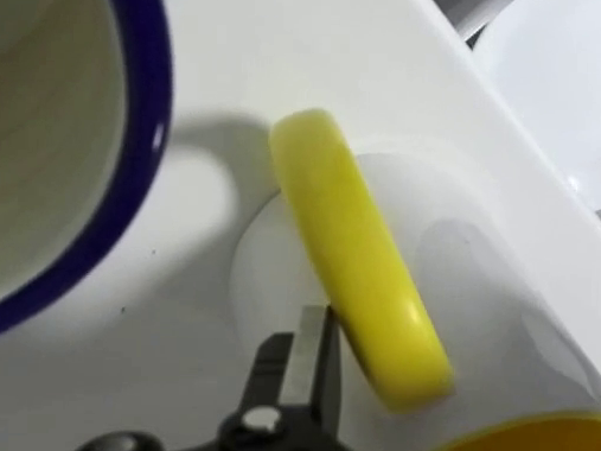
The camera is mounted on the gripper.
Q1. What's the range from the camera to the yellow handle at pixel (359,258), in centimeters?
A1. 15.7 centimeters

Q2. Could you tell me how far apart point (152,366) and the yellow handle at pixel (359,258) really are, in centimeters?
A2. 11.7 centimeters

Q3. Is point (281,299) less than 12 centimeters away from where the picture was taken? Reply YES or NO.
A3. NO

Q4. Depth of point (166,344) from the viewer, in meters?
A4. 0.249 meters

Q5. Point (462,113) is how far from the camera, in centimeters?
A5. 22.3 centimeters

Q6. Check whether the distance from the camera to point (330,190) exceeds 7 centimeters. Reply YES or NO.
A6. YES

